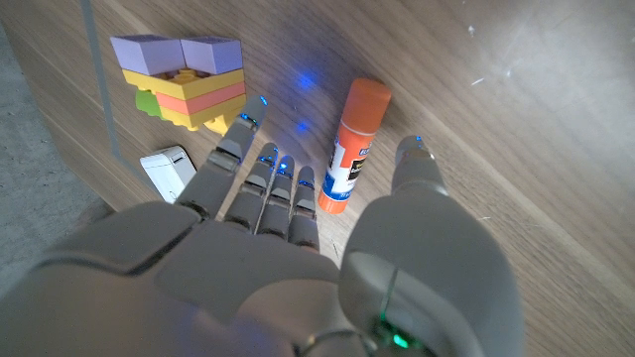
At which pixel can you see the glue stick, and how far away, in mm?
347,164, 166 mm
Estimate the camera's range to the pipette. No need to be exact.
No pipette in view, so I can't say.
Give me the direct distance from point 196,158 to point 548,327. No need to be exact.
397 mm
